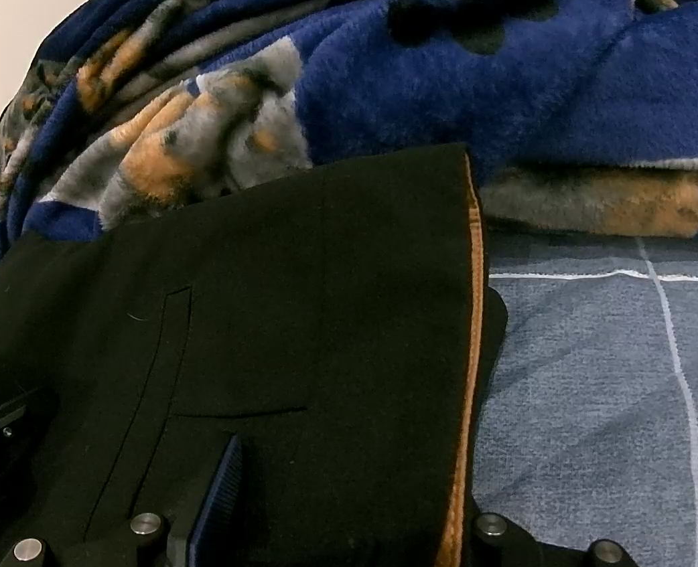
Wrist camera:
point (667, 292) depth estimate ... 131mm
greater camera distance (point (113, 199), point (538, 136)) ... point (113, 199)
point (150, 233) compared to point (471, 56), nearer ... point (471, 56)
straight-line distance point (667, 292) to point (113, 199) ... 262mm
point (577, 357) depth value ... 127mm
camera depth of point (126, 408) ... 138mm
